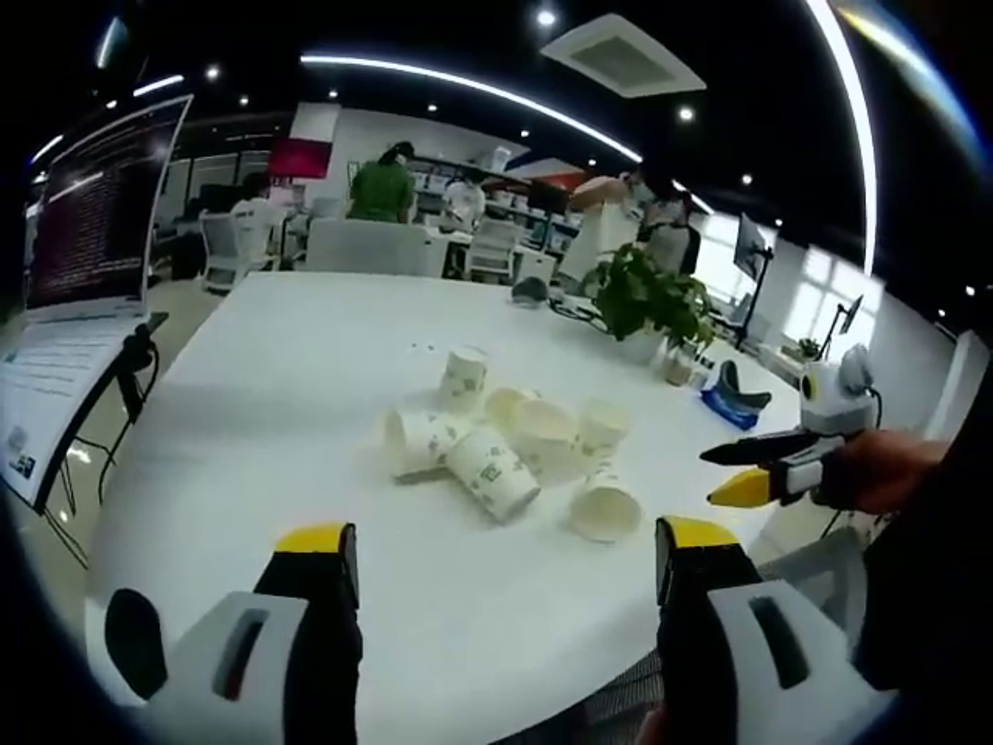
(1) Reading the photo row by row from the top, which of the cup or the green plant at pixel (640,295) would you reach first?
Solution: The green plant.
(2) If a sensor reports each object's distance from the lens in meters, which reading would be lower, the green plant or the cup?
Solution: The cup.
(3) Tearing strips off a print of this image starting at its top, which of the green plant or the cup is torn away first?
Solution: The green plant.
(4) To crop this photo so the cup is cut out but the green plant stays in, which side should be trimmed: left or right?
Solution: Left.
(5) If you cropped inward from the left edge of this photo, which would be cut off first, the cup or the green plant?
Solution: The cup.
